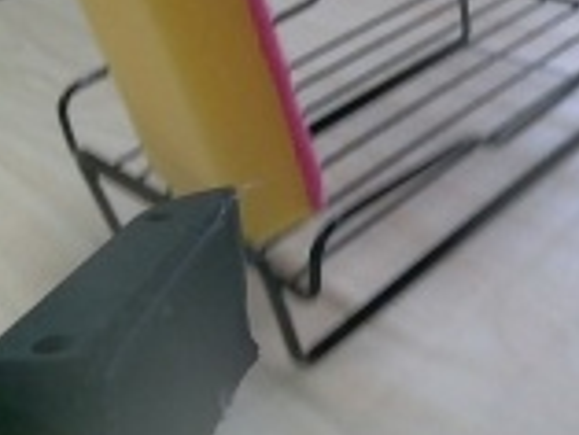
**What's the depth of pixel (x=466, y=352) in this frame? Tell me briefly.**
23.2 cm.

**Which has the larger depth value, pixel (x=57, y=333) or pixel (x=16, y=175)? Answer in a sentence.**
Pixel (x=16, y=175), it's more distant.

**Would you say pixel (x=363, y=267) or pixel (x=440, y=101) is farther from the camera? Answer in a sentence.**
It would be pixel (x=440, y=101).

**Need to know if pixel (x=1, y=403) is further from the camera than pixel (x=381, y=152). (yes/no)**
No.

